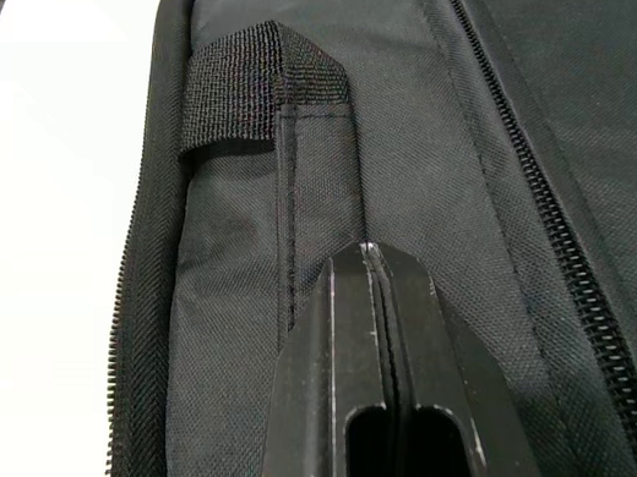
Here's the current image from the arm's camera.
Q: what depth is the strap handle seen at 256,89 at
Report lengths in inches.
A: 4.9 in
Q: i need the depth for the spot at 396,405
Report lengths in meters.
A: 0.061 m
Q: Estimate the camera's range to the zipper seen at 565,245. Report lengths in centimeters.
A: 8.8 cm
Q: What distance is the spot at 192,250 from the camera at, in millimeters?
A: 115 mm
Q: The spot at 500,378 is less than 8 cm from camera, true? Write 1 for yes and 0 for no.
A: 1
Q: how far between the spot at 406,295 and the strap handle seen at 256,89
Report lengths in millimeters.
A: 76 mm
